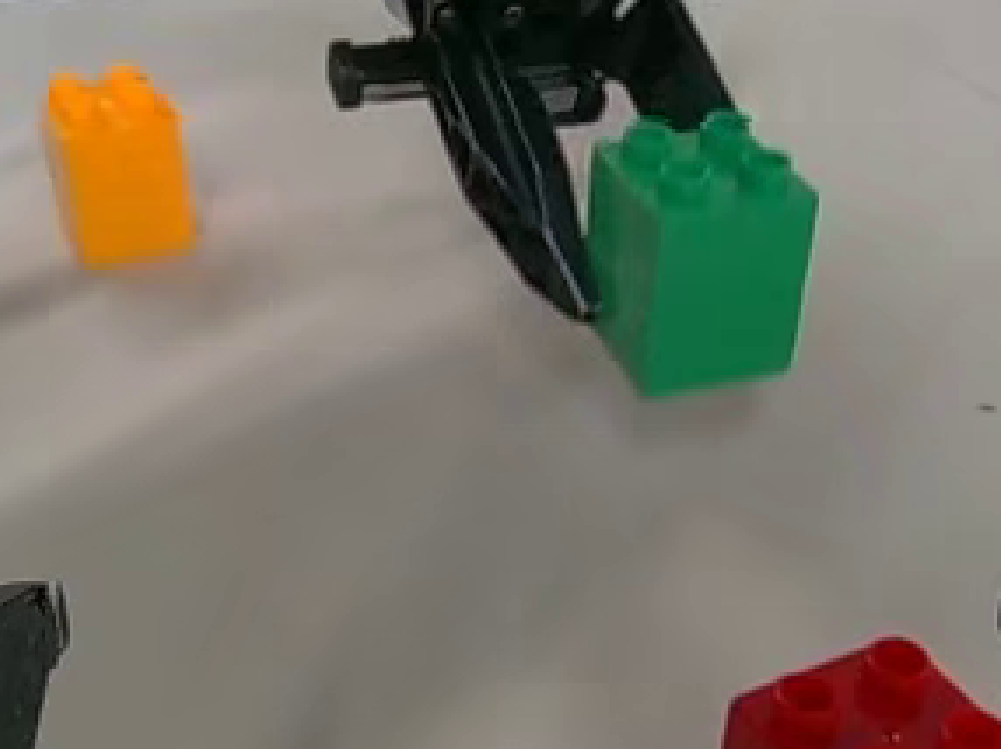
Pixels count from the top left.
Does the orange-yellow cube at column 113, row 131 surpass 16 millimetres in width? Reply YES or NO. YES
